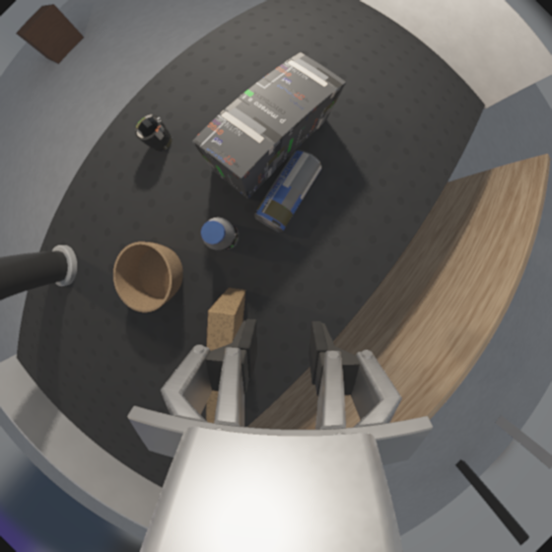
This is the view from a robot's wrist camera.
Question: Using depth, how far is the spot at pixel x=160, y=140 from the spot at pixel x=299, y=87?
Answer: around 245mm

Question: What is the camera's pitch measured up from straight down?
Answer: around 7 degrees

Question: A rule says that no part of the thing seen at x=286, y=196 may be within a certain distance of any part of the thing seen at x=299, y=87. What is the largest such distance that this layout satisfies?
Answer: around 7mm

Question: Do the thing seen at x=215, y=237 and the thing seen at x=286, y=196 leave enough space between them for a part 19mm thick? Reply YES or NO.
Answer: YES

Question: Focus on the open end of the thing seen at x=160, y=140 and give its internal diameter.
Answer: around 42mm

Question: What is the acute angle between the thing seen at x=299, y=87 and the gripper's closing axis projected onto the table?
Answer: around 50 degrees

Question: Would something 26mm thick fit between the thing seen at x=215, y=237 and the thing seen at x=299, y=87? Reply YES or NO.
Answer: YES

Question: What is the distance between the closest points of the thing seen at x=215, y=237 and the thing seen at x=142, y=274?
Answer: around 65mm

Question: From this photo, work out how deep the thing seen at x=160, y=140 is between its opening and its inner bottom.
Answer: around 64mm

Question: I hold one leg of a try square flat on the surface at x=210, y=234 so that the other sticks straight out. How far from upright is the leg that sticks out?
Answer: around 0 degrees

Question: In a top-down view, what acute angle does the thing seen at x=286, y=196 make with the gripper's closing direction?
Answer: around 60 degrees

